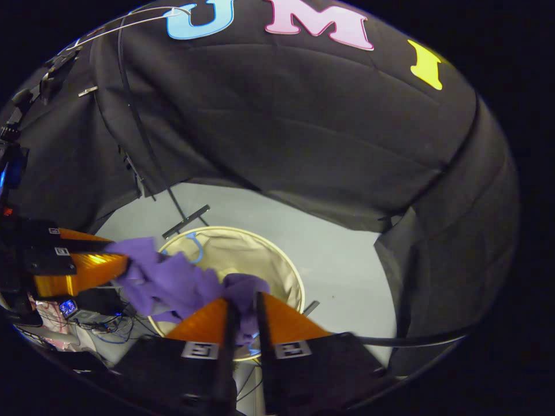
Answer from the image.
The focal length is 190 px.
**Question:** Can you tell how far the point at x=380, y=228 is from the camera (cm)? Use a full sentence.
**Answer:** The point at x=380, y=228 has a depth from the camera of 95.7 centimetres.

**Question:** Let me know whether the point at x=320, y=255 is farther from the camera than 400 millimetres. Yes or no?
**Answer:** yes

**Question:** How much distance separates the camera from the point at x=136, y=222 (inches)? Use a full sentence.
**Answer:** The point at x=136, y=222 appears at a camera distance of 34.7 inches.

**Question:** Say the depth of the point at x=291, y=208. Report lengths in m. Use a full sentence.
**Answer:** The point at x=291, y=208 is at a depth of 0.971 metres.

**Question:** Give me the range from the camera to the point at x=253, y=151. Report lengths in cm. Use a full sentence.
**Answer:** From the viewpoint of this photo, the point at x=253, y=151 is 72.9 centimetres away.

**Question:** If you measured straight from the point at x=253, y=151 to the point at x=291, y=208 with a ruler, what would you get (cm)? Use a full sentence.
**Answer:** Measured in 3D, the distance from the point at x=253, y=151 to the point at x=291, y=208 is 40.0 centimetres.

